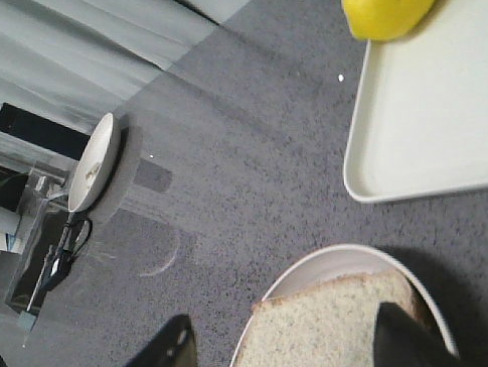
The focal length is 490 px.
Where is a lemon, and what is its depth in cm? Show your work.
Pixel: (383, 9)
Edges: (344, 10), (428, 10)
Apparent span = 428 - 344 = 84 px
Real span ≈ 5.6 cm
Distance = focal length × real span / apparent span = 490 × 5.6 / 84 = 32.7 cm
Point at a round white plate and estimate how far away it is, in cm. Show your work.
Pixel: (99, 155)
Edges: (75, 211), (115, 121)
Apparent span = √((115 - 75)² + (211 - 121)²) = 98 px
Real span ≈ 19.7 cm
Distance = focal length × real span / apparent span = 490 × 19.7 / 98 = 98.5 cm
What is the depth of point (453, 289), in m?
0.251
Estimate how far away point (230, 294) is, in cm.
41.4
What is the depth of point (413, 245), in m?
0.281
